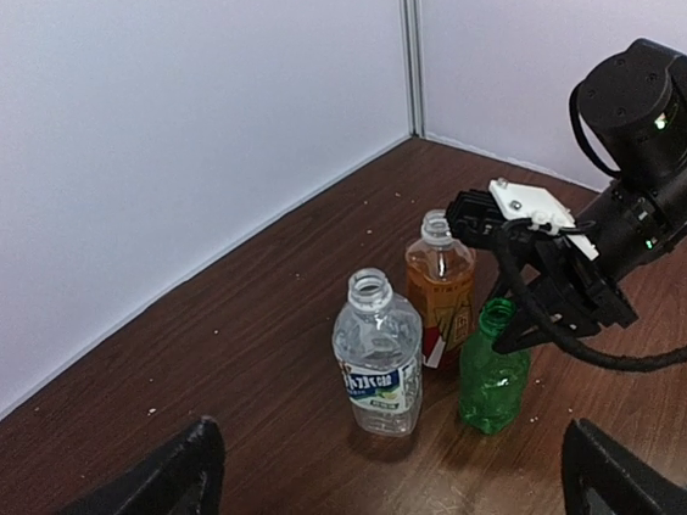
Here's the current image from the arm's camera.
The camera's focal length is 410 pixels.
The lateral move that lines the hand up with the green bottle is 8.4 centimeters right.
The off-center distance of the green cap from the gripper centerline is 8.1 centimeters right.
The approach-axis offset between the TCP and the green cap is 19.2 centimeters.
